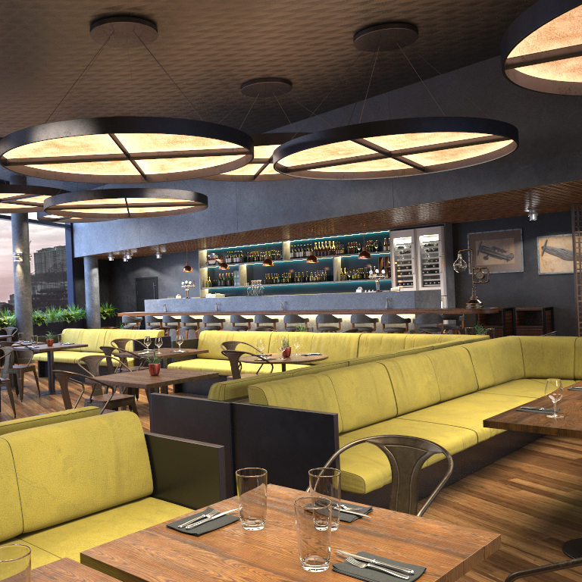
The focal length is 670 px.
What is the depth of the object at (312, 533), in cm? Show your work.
Opposite edges: (312, 496), (312, 572)
True size ≈ 20.6 cm
Size in pixels = 572 − 496 = 76 px
Distance = focal length × true size ÷ size in pixels = 670 × 20.6 ÷ 76 = 181.6 cm
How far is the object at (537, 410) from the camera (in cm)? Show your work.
Opposite edges: (516, 408), (555, 411)
True size ≈ 22.5 cm
Size in pixels = √((555 − 516)² + (411 − 408)²) = 39 px
Distance = focal length × true size ÷ size in pixels = 670 × 22.5 ÷ 39 = 386.5 cm
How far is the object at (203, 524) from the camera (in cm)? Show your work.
Opposite edges: (167, 526), (239, 516)
True size ≈ 24.4 cm
Size in pixels = √((239 − 167)² + (526 − 516)²) = 73 px
Distance = focal length × true size ÷ size in pixels = 670 × 24.4 ÷ 73 = 223.9 cm
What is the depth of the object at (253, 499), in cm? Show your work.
Opposite edges: (251, 467), (251, 530)
True size ≈ 20.4 cm
Size in pixels = 530 − 467 = 63 px
Distance = focal length × true size ÷ size in pixels = 670 × 20.4 ÷ 63 = 217.0 cm
